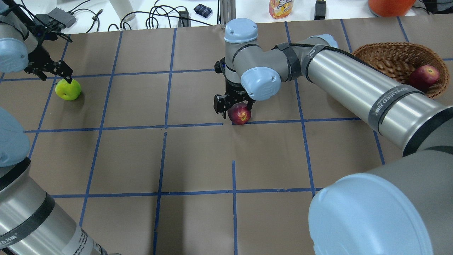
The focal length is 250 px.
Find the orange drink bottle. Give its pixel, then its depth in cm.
(277, 9), 114.8 cm
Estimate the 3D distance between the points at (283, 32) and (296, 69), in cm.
59.0
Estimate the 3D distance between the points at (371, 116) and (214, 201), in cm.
54.1
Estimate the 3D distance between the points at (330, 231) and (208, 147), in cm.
63.9
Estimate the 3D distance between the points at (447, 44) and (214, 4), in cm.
101.2
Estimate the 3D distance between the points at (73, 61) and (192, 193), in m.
0.776
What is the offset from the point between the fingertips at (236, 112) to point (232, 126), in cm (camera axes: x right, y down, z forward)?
-1.2, 5.0, 5.0
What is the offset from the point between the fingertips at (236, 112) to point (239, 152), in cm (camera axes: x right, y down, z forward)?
1.0, 13.5, 1.2
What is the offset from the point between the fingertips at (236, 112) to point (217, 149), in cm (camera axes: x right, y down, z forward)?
-6.3, 12.8, 1.8
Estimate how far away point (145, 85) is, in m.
0.981
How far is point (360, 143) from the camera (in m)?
0.830
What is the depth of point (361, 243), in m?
0.196
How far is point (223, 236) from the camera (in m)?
0.730
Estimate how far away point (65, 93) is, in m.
0.911
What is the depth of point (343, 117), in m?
0.869
